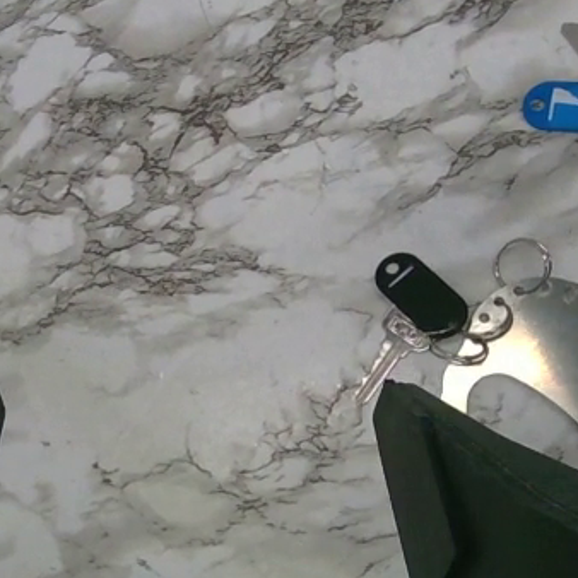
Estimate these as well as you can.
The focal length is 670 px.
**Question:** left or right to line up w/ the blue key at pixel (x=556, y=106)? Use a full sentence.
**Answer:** From the hand's current position, the blue key at pixel (x=556, y=106) is to the right.

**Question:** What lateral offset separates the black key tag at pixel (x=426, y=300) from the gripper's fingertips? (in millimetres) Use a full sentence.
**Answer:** Measured left/right from the fingertips, the black key tag at pixel (x=426, y=300) sits 97 millimetres right.

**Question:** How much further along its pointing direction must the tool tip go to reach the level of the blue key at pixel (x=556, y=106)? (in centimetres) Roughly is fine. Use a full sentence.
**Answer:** The forward offset of the blue key at pixel (x=556, y=106) from the gripper's fingertips along the gripper's pointing direction is 17 centimetres.

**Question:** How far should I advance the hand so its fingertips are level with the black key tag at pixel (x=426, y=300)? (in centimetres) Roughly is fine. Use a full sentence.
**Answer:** The black key tag at pixel (x=426, y=300) lies ahead of the gripper tips, along the gripper axis, by 11 centimetres.

